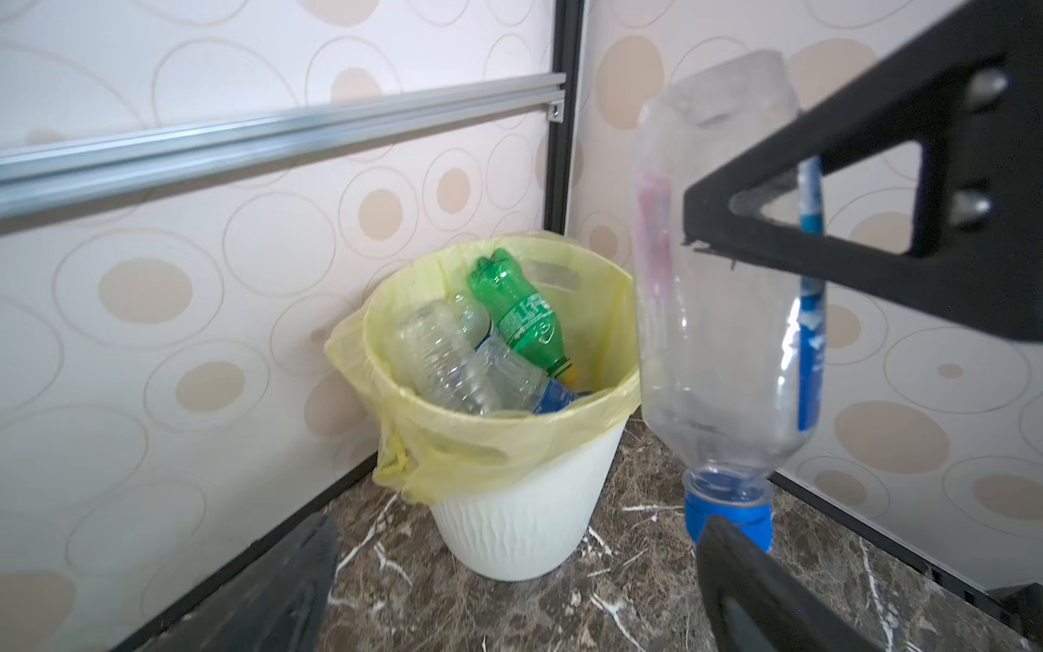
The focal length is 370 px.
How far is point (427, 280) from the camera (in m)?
0.415
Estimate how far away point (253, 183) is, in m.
0.338
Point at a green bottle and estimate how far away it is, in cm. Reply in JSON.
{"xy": [522, 313], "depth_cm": 38.6}
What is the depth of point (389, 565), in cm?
44.4
